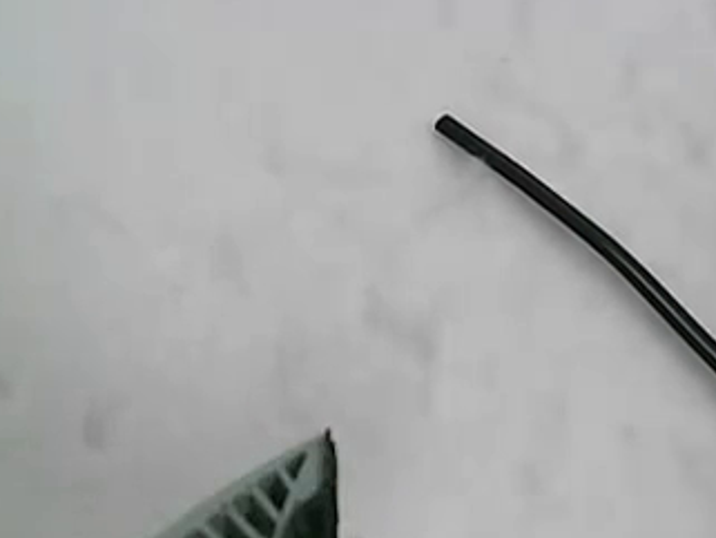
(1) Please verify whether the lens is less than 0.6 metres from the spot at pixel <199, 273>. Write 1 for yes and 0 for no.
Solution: 1
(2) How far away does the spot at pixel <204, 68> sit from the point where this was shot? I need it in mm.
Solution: Close to 267 millimetres.
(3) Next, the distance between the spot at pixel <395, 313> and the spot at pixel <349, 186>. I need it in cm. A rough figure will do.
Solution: I'd say 3 centimetres.
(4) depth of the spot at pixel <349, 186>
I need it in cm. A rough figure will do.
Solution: Roughly 25 centimetres from the viewpoint.
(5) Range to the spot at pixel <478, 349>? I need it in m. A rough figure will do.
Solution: Estimated at 0.23 metres.
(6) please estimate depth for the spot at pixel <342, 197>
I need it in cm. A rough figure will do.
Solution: It's about 25 centimetres away.
